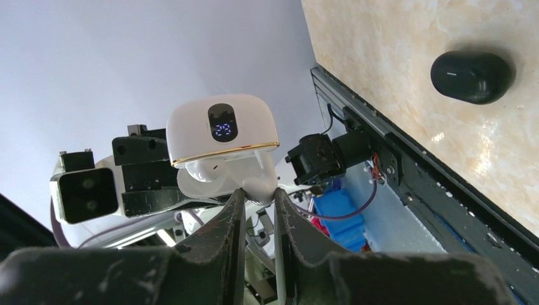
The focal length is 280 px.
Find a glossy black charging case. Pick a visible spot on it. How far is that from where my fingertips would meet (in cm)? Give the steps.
Where the fingertips would meet: at (262, 192), depth ~ 14.9 cm
Glossy black charging case: at (470, 73), depth ~ 20.4 cm
Ahead = object depth - fingertip depth = 20.4 - 14.9 = 5.5 cm
Right of the fingertips ~ 15.5 cm
Down from the fingertips ~ -8.1 cm
Distance = sqrt(ahead**2 + right**2 + down**2) = sqrt(5.5**2 + 15.5**2 + (-8.1)**2) = 18.3 cm
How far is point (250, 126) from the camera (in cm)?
13.0
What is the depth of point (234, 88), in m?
0.730
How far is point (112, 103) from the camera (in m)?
0.683
